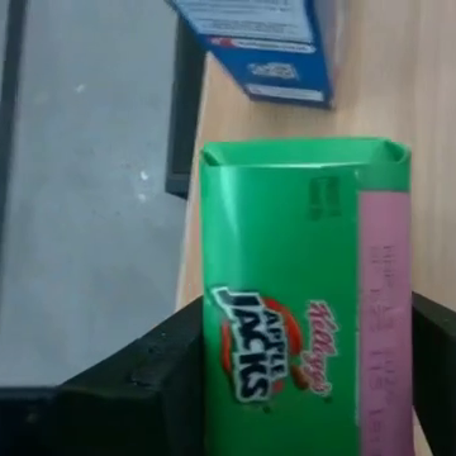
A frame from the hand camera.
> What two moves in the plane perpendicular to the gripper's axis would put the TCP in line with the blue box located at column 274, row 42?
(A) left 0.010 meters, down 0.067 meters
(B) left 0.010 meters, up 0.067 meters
B
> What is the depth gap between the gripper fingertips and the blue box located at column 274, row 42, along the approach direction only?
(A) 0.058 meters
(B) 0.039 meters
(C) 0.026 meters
B
